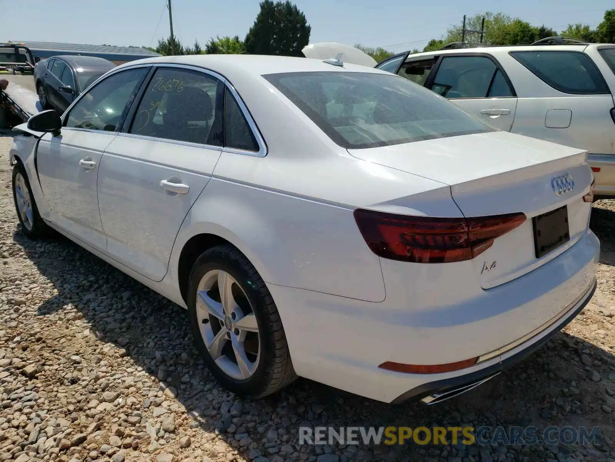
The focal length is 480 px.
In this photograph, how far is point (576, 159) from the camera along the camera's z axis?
7.20ft

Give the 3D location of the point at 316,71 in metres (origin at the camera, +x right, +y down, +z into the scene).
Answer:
(0.05, -0.87, 2.62)

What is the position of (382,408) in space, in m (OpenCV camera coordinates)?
(0.36, 0.86, 2.34)

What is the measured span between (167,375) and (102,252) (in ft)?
3.60

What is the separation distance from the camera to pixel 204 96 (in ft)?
8.46

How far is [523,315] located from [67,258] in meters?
3.70

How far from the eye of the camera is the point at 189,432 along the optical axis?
221 centimetres

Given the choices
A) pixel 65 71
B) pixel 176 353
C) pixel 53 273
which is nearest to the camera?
pixel 176 353

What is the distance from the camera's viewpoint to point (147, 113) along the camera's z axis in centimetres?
295

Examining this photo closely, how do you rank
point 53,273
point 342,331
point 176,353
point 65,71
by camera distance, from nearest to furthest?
point 342,331 < point 176,353 < point 53,273 < point 65,71

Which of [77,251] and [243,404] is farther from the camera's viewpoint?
[77,251]

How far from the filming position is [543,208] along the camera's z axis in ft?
6.15

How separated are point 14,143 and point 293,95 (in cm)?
338

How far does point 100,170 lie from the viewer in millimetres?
3035

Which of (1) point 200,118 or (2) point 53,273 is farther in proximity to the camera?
(2) point 53,273

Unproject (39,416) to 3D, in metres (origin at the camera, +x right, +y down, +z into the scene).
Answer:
(-1.26, 0.88, 2.28)

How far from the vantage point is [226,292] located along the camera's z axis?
2.28 metres

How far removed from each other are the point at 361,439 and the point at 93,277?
2554mm

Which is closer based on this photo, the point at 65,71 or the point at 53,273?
the point at 53,273

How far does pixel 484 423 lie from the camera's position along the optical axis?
2.23m

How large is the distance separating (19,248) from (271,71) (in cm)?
319

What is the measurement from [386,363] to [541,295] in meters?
0.67

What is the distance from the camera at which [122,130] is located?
3.06m
